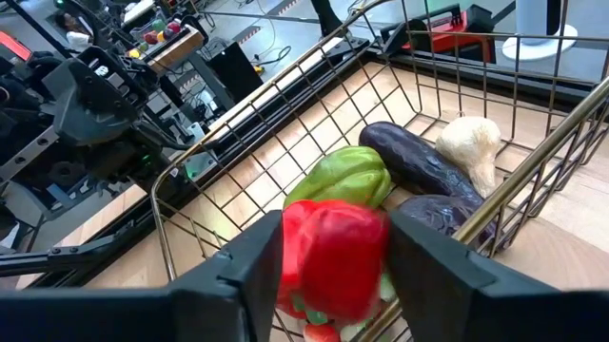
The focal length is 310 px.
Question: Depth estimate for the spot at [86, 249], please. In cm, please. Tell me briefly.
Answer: From the viewpoint of this photo, the spot at [86, 249] is 44.8 centimetres away.

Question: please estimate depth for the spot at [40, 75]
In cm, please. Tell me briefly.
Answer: The distance from the camera to the spot at [40, 75] is 24.1 centimetres.

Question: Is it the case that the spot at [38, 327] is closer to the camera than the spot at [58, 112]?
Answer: yes

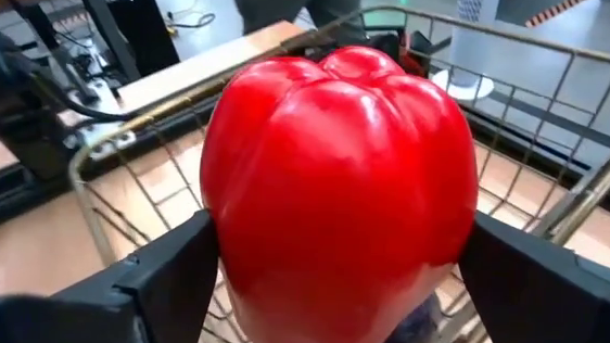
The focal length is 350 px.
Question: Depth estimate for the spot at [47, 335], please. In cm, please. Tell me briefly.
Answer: From the viewpoint of this photo, the spot at [47, 335] is 4.2 centimetres away.

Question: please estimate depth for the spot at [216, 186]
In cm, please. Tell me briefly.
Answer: The distance from the camera to the spot at [216, 186] is 9.3 centimetres.

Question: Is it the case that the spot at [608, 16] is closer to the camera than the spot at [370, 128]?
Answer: no

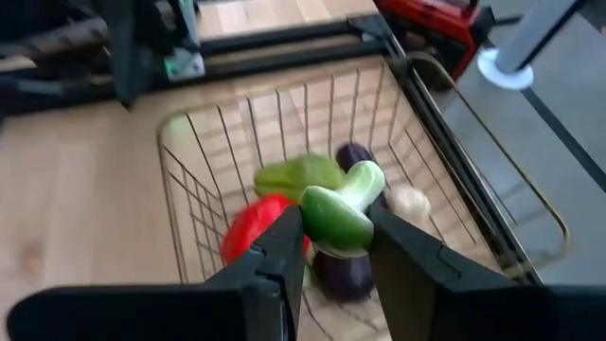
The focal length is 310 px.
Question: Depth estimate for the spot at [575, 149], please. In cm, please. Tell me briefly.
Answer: From the viewpoint of this photo, the spot at [575, 149] is 146.2 centimetres away.

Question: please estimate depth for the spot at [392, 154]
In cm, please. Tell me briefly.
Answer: The distance from the camera to the spot at [392, 154] is 40.7 centimetres.

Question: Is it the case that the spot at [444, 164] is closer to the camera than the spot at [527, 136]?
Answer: yes

